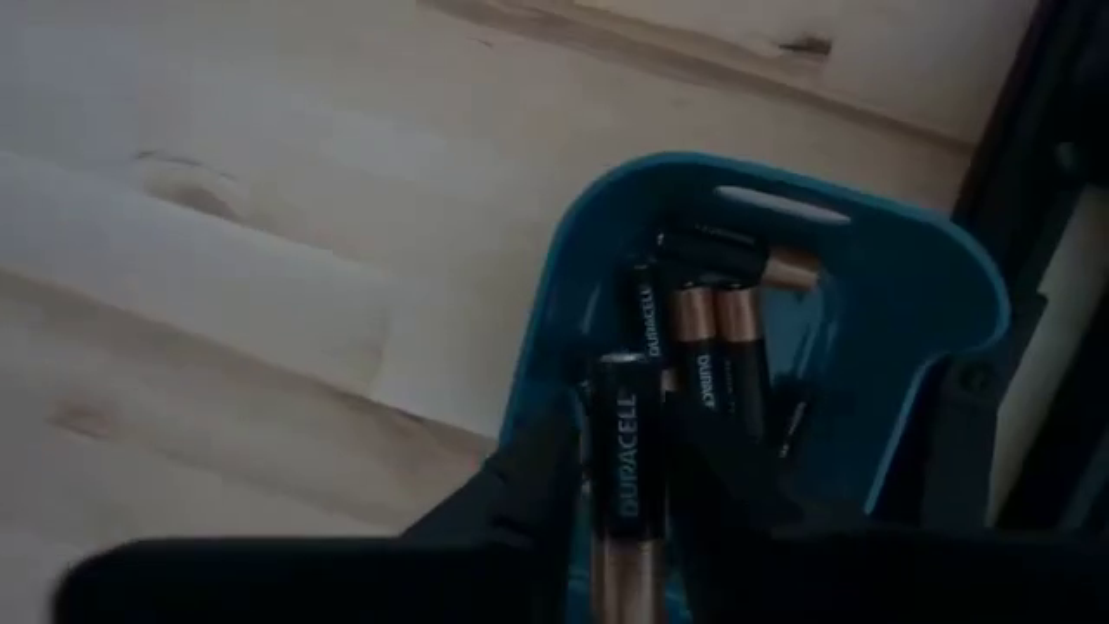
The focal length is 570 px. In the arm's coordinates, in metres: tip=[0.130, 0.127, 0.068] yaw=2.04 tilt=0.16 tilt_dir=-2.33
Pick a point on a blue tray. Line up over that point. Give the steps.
Blue tray: at (938, 285)
Where the gripper would land: (615, 412)
Gap right in the image ≈ 0.078 m
Gap up in the image ≈ 0.021 m
Image right, in the arm's axes = (cos(yaw), sin(yaw)) = (cos(2.04), sin(2.04)) = (-0.452, 0.892)
Image up, in the arm's axes = (-sin(yaw), cos(yaw)) = (-0.892, -0.452)
Move = gap right × image right + gap up × image up = 0.078 × (-0.452, 0.892) + 0.021 × (-0.892, -0.452) = (-0.054, 0.060) m
Target = tip + move = (0.130, 0.127) + (-0.054, 0.060) = (0.076, 0.187) m
Distance to move = √((-0.054)² + 0.060²) = 0.081 m
Lined up before moving (within 0.02 m)? 0.081 ≥ 0.02, so no
